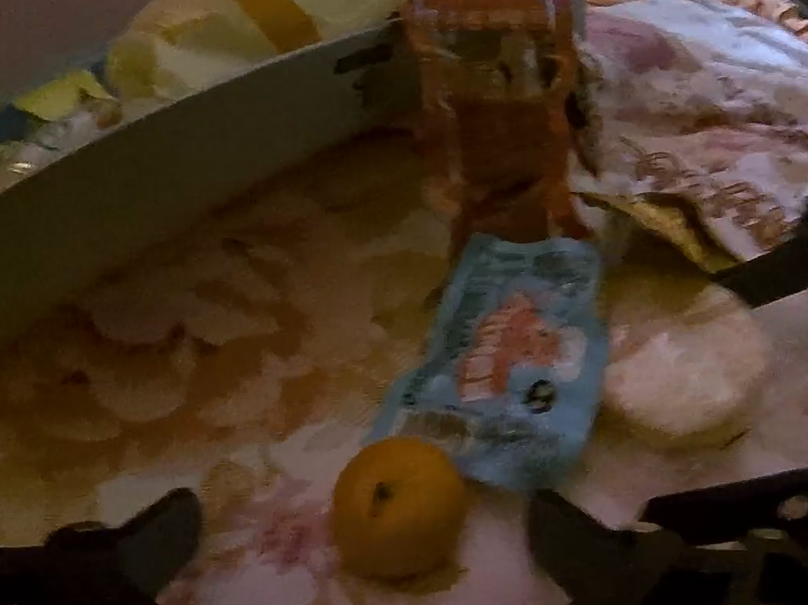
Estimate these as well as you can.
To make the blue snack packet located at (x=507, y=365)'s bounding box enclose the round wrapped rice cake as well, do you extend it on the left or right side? Right.
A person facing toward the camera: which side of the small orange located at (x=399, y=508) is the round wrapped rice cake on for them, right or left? Left.
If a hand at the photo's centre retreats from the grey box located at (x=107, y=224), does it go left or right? Right.
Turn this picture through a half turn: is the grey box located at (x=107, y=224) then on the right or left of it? Right.
